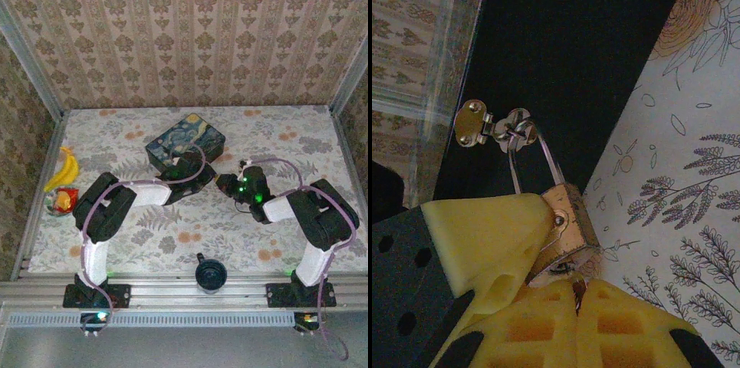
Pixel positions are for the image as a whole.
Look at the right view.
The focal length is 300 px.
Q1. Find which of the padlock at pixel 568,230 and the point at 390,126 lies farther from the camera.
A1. I'd go with the point at 390,126.

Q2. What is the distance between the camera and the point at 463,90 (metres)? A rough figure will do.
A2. 0.12 m from the camera.

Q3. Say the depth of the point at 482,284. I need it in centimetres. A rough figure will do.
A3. Depth: 8 cm.

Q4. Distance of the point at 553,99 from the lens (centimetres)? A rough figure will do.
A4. 14 cm, roughly.

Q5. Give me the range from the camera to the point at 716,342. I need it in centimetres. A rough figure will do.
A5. I'd say 11 cm.

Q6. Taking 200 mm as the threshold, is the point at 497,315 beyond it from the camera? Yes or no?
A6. no

